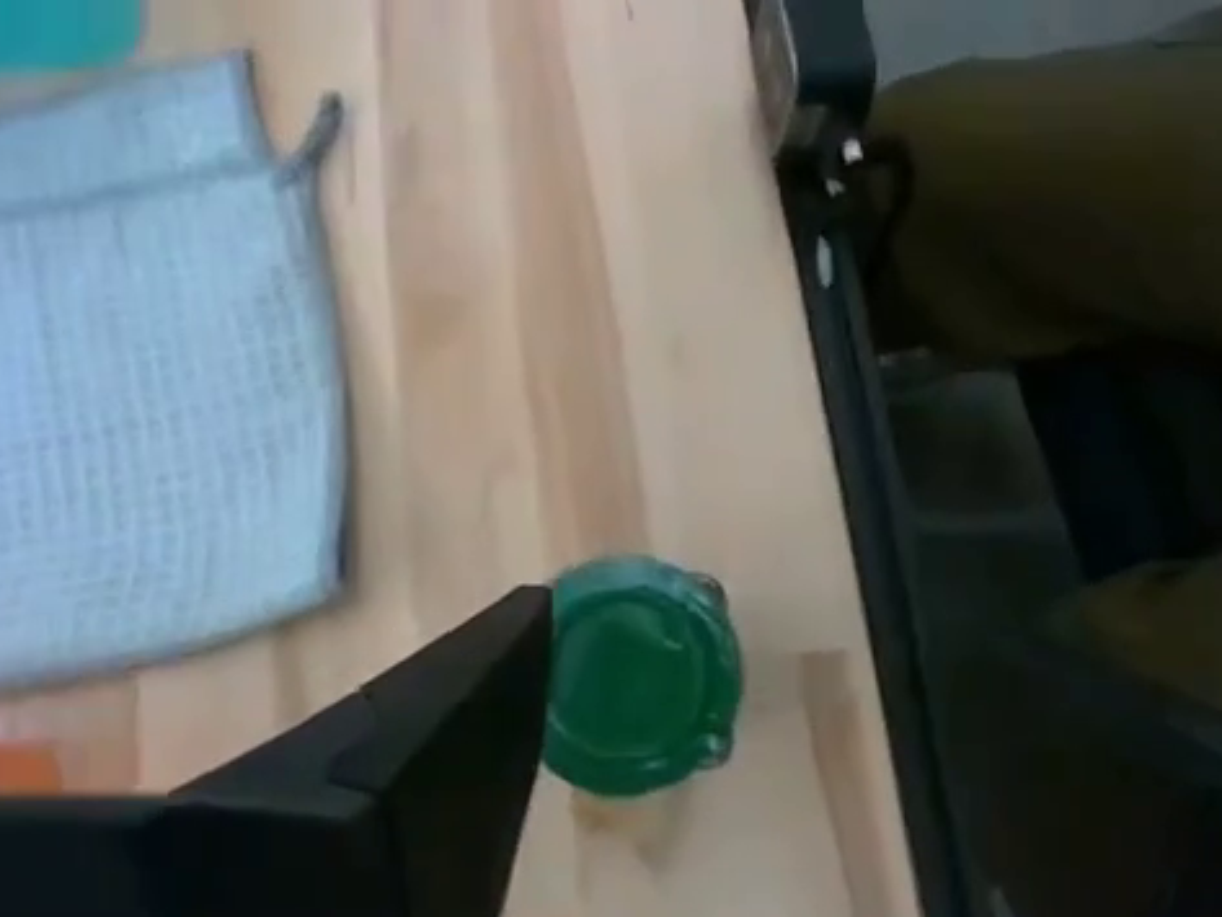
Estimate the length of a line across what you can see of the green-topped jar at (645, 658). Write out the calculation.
Actual size ~ 4.3 cm
Edge pixels: (637, 796), (652, 559)
Size in pixels = sqrt((652 - 637)**2 + (796 - 559)**2) = 237 px
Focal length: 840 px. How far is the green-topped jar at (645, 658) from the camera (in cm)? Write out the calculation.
Depth = focal length * actual size / size in pixels = 840 * 4.3 / 237 = 15.2 cm
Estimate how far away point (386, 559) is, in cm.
27.1
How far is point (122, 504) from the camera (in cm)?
27.2
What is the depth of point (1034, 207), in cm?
42.7
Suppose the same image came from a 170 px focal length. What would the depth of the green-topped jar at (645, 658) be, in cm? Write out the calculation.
Depth = focal length * actual size / size in pixels = 170 * 4.3 / 237 = 3.1 cm
